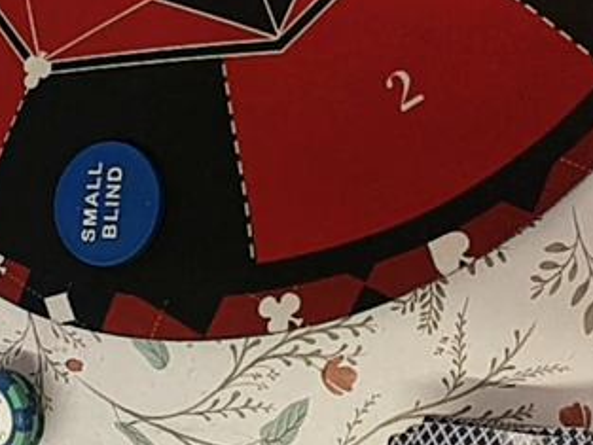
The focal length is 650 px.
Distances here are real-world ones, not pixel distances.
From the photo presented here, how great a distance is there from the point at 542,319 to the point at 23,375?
0.656ft

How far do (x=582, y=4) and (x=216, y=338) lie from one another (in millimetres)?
173

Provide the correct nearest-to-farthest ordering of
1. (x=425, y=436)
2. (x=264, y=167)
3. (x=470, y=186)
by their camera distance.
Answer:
(x=425, y=436), (x=470, y=186), (x=264, y=167)

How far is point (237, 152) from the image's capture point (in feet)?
0.75

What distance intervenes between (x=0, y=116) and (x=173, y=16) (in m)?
0.09

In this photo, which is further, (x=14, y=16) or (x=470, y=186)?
(x=14, y=16)

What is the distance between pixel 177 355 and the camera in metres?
0.23

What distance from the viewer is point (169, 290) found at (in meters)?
0.23

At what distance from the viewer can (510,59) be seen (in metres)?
0.21

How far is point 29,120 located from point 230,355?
0.13m

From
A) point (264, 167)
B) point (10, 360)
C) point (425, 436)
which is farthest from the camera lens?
point (10, 360)

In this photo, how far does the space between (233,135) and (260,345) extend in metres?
0.07

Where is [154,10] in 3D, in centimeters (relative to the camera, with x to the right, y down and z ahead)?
(-5.6, -8.5, 24.6)

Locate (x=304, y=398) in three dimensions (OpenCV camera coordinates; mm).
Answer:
(3, 60, 217)

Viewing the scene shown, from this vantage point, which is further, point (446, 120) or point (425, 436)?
point (446, 120)

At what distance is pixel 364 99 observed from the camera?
8.60 inches

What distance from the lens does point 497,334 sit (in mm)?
201

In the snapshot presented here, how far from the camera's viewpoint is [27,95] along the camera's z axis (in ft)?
0.85

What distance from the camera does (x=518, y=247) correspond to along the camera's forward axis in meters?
0.20

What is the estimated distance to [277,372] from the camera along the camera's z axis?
22.0 cm

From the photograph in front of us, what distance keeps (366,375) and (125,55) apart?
0.505ft

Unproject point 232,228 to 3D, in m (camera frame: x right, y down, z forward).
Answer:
(-0.023, 0.002, 0.227)
